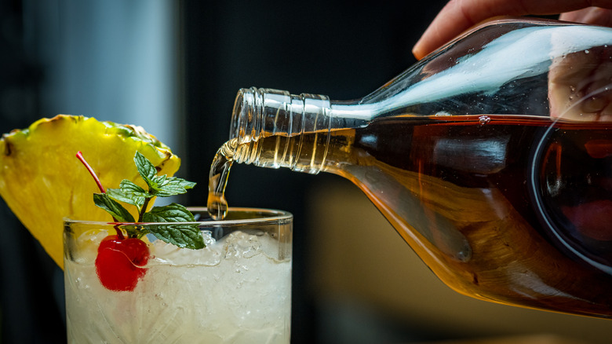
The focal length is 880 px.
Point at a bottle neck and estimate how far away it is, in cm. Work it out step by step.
Position in the image: (281, 129)
Edge pixels: (231, 119), (329, 138)
Size in the image = √((329 − 231)² + (138 − 119)²) = 100 px
Actual size ≈ 3.6 cm
Depth = focal length × actual size ÷ size in the image = 880 × 3.6 ÷ 100 = 31.7 cm
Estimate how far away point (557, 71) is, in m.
0.30
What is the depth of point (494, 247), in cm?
30.4
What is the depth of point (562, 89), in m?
0.30
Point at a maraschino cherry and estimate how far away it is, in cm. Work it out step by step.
Position in the image: (118, 254)
Edge pixels: (79, 151), (129, 290)
Size in the image = √((129 − 79)² + (290 − 151)²) = 148 px
Actual size ≈ 4.8 cm
Depth = focal length × actual size ÷ size in the image = 880 × 4.8 ÷ 148 = 28.5 cm
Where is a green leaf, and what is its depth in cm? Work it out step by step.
Position in the image: (180, 235)
Edge pixels: (148, 227), (203, 239)
Size in the image = √((203 − 148)² + (239 − 227)²) = 56 px
Actual size ≈ 1.8 cm
Depth = focal length × actual size ÷ size in the image = 880 × 1.8 ÷ 56 = 28.3 cm
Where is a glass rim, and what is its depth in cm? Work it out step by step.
Position in the image: (207, 221)
Edge pixels: (64, 224), (292, 216)
Size in the image = √((292 − 64)² + (224 − 216)²) = 228 px
Actual size ≈ 8.1 cm
Depth = focal length × actual size ÷ size in the image = 880 × 8.1 ÷ 228 = 31.3 cm
